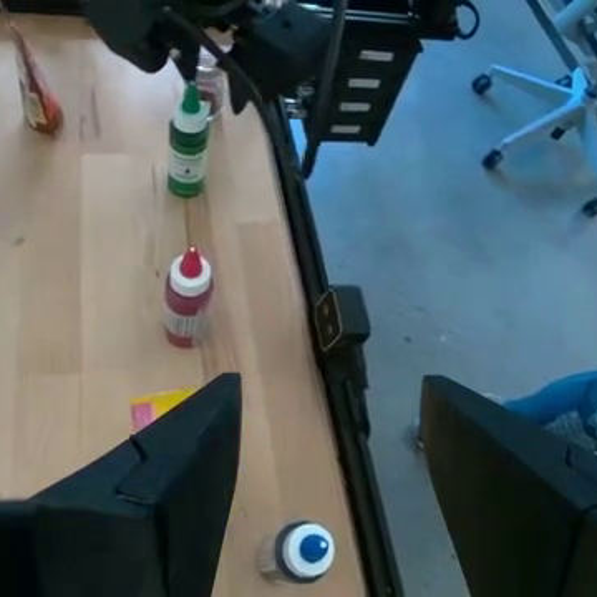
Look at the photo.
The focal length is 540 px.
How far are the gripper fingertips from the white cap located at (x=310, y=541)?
8.6 inches
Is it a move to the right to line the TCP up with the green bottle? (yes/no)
no
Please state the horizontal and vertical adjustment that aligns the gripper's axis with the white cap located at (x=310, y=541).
0.2 inches right and 6.7 inches down
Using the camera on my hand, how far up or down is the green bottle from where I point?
1.5 inches up
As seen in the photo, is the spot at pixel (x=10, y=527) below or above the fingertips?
below
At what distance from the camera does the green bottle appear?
17.5 inches
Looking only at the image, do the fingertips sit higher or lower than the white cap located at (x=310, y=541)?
higher
